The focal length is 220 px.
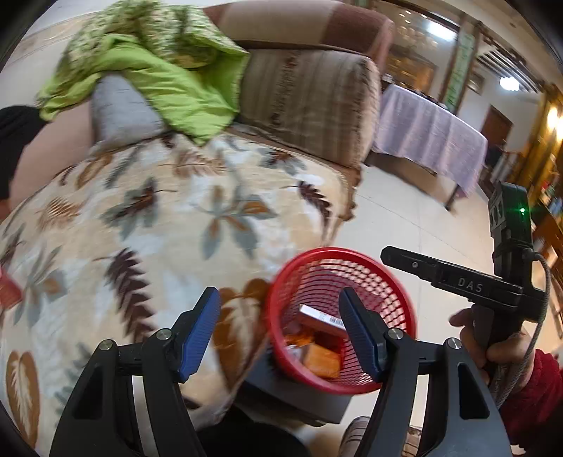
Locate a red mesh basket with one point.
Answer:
[352,267]

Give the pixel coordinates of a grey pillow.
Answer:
(123, 113)

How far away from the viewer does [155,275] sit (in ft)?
0.783

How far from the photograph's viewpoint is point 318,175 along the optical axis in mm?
489

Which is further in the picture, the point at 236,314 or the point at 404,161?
the point at 404,161

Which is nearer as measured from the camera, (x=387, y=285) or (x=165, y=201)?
(x=387, y=285)

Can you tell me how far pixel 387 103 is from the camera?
50.83 inches

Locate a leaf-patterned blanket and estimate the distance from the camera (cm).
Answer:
(158, 218), 30.9 cm

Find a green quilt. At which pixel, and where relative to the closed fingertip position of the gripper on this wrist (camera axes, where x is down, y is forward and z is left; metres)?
(169, 81), offset (-0.505, 0.345, 0.340)

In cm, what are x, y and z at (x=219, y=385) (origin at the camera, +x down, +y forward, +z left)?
(16.4, 18.7, 6.7)

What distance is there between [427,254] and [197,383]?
4.129ft

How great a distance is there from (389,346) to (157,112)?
722 millimetres

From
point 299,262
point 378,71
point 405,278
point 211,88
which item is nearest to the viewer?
point 299,262

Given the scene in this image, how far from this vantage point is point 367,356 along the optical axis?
70 millimetres

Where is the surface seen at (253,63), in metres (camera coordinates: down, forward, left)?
(-0.573, 0.554, 0.090)

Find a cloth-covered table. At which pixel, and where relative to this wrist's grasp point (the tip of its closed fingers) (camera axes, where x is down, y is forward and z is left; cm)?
[433,134], offset (-81.4, 110.6, -118.5)

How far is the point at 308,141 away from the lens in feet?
1.834

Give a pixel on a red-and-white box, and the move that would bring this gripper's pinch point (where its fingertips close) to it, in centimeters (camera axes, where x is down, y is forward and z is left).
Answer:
(322, 316), offset (8.9, 17.4, -6.3)

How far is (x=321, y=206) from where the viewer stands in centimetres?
42.5

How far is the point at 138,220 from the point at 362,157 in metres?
0.565

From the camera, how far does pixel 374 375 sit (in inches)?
2.44

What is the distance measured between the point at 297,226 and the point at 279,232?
0.042 m

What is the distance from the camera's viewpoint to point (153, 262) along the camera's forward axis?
25.0cm
